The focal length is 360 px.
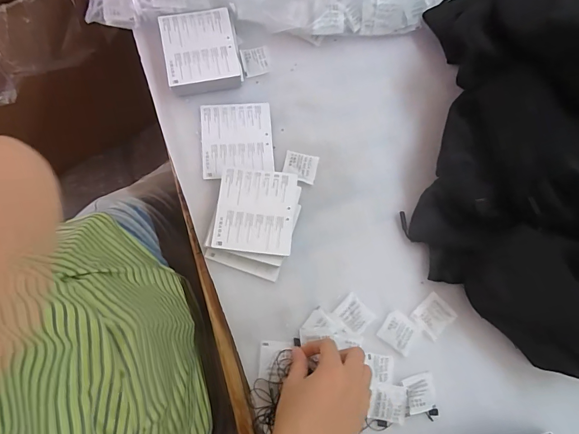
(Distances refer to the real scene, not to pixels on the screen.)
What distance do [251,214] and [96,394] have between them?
0.228 m

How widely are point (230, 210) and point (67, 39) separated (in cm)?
64.5

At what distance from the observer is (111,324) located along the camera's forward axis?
0.329 metres

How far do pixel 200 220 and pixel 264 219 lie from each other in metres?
0.082

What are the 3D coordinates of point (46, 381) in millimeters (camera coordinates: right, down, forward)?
(-179, 121, 258)

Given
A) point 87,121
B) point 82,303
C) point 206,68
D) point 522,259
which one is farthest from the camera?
point 87,121

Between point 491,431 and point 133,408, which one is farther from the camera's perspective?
point 491,431

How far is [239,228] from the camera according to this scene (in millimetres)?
415

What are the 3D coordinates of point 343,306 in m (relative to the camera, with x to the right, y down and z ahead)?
(0.062, 0.105, 0.427)

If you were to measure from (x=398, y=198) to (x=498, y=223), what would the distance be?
0.367 feet

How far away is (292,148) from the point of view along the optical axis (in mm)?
467

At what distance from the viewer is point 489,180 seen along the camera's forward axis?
450mm

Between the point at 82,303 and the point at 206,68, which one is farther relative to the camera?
the point at 206,68

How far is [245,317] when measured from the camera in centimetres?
41.4

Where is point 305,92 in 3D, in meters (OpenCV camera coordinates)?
(0.021, -0.168, 0.490)

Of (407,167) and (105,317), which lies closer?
(105,317)

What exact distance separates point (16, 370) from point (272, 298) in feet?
0.807

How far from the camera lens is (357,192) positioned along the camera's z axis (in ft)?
1.522

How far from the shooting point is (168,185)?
1.828 feet

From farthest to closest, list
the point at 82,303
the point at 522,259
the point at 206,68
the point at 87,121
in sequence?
the point at 87,121 > the point at 206,68 > the point at 522,259 > the point at 82,303

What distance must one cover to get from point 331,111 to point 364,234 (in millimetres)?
169

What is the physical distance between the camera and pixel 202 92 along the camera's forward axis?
47.3cm

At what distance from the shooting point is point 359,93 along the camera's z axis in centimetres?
49.6
